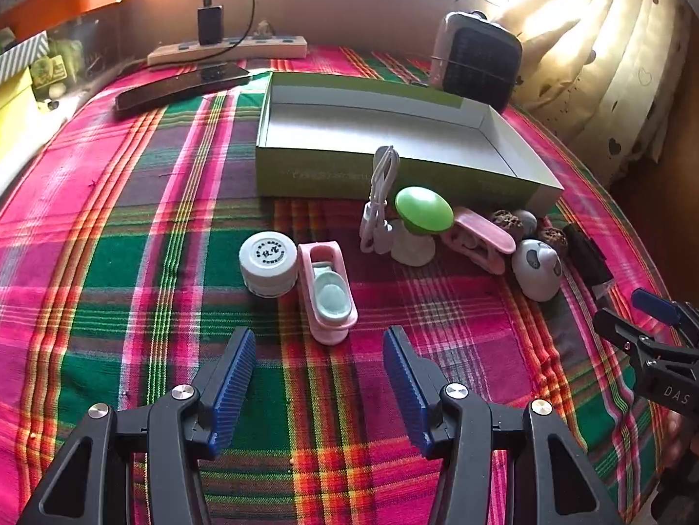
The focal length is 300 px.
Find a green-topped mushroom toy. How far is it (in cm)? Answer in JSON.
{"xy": [425, 214], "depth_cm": 14.5}
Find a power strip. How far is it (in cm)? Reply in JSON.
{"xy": [278, 46], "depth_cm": 37.2}
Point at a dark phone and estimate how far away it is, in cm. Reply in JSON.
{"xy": [162, 93], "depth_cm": 26.0}
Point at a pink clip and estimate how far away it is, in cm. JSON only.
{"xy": [473, 236], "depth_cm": 16.1}
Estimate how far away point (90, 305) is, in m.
0.124
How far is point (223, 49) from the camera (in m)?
0.359
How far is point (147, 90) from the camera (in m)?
0.267
